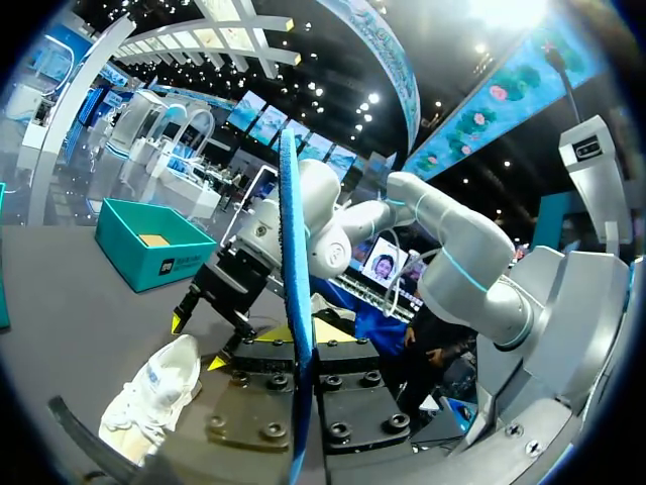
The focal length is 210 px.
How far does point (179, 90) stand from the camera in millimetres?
5050

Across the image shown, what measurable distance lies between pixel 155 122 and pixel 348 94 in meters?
5.16

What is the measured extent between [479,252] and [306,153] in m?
6.59

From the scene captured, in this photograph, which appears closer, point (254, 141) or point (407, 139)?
point (407, 139)

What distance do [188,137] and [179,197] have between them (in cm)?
203.2

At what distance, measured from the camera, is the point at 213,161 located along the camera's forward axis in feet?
18.98

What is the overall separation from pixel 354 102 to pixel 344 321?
5.25 metres

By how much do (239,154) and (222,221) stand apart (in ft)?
8.77

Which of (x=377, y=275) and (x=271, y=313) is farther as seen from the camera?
(x=377, y=275)

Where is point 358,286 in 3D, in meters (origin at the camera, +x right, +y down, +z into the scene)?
(0.496, 0.513, 2.393)

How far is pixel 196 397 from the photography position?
0.28 m

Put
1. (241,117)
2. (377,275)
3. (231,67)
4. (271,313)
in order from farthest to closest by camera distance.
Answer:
1. (241,117)
2. (231,67)
3. (377,275)
4. (271,313)

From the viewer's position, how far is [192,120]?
4.30 m

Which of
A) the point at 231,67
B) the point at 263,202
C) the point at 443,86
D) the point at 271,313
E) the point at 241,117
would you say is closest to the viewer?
the point at 263,202

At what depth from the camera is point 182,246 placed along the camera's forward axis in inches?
21.21

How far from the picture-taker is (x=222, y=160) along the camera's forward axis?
19.634 ft

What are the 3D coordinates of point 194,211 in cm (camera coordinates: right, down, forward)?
(-253.4, -62.9, 392.7)

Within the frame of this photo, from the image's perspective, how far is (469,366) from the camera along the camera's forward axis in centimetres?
136.2

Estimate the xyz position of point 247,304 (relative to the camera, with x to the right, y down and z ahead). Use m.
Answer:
(-0.102, 0.094, 0.299)

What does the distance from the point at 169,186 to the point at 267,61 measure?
390.0cm

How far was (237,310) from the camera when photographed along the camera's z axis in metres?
0.29

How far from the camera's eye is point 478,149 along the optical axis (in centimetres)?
344.0

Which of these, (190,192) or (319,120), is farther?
(319,120)
